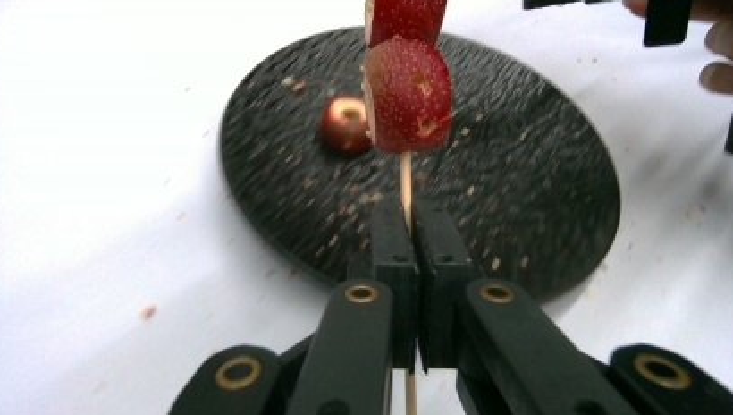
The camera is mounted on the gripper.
The white table @ <102, 174> has a depth from the camera of 0.195 metres.
Measured from the camera, the round black plate @ <531, 183> is 0.209 metres away.
Seen from the camera, the spot at pixel <311, 219> lies at a depth of 0.174 metres.
